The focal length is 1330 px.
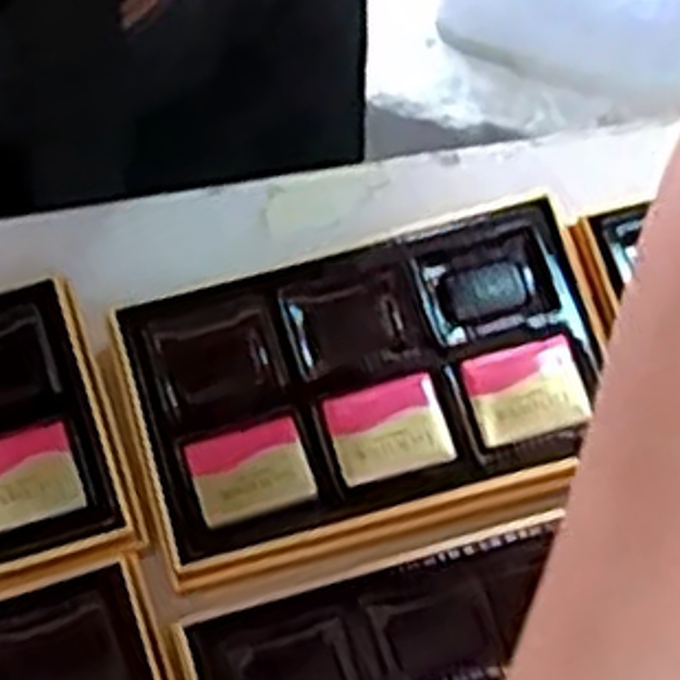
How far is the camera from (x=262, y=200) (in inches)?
20.83

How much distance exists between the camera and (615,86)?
1062mm

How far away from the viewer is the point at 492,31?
42.40 inches

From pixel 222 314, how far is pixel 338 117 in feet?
0.741

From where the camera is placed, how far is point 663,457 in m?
0.307

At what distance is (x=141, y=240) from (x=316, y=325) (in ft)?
0.300

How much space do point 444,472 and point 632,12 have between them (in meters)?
0.685

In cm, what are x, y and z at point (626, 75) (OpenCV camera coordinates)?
(21.6, -19.6, 105.8)

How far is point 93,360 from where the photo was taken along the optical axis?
47.8 cm

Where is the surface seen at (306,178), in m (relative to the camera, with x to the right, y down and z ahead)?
(-0.014, -0.061, 0.535)

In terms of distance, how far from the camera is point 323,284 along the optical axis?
19.14 inches

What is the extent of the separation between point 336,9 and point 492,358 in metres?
0.211

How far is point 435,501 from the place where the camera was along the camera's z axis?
17.83 inches

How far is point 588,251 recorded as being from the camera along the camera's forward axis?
0.492 metres

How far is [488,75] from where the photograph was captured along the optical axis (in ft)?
3.555

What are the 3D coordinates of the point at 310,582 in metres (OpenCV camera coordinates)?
(-0.010, 0.082, 0.447)
